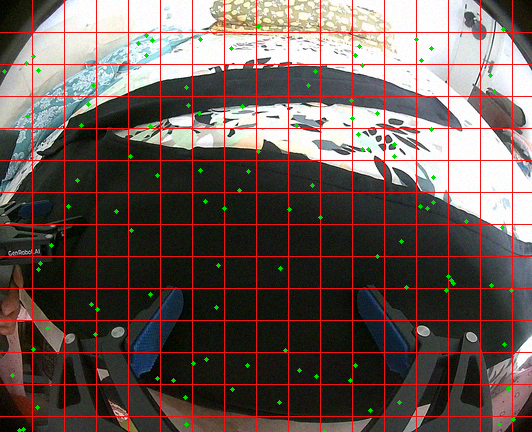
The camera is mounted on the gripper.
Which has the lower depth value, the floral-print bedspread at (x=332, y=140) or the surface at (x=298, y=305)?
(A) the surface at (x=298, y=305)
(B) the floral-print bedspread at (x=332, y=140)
(A) the surface at (x=298, y=305)
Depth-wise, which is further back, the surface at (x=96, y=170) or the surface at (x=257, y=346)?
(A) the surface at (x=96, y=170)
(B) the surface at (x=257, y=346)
(A) the surface at (x=96, y=170)
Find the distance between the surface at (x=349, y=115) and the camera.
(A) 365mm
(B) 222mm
(B) 222mm
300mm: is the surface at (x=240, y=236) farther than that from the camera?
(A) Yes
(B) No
(B) No
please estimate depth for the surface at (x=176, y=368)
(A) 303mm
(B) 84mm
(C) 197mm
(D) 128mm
(B) 84mm
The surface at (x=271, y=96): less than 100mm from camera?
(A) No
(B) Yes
(A) No
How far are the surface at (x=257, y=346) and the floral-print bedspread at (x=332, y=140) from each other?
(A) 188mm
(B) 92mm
(A) 188mm
